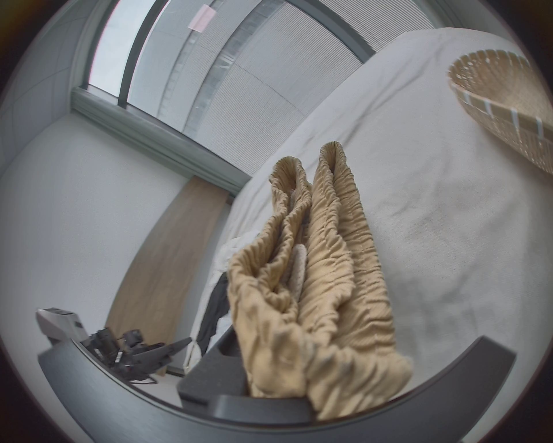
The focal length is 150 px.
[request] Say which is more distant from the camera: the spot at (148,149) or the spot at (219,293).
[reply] spot at (148,149)
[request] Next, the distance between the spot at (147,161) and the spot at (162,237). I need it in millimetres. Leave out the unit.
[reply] 854
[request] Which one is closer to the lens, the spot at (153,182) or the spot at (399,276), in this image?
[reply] spot at (399,276)
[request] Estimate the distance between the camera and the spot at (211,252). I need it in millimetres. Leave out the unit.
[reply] 1033
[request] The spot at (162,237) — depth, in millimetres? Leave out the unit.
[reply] 861
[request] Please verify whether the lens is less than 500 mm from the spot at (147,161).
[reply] no
